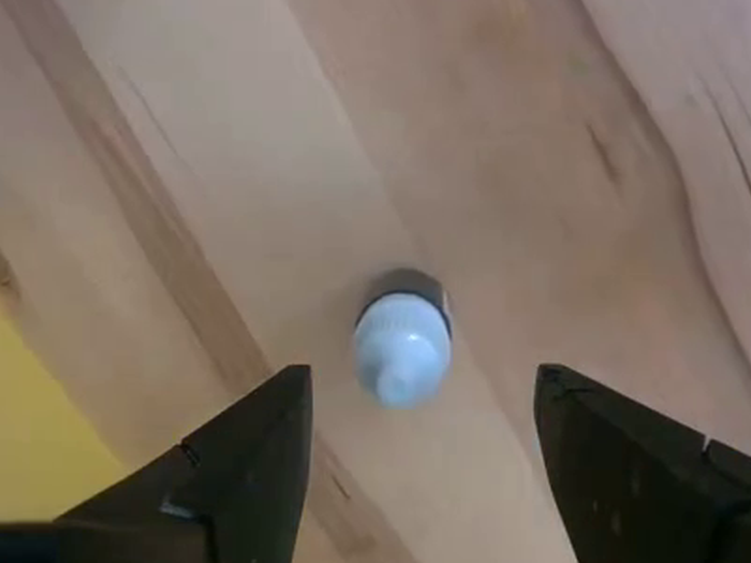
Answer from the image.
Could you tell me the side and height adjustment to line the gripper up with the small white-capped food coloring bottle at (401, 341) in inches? 0.3 left and 0.6 up
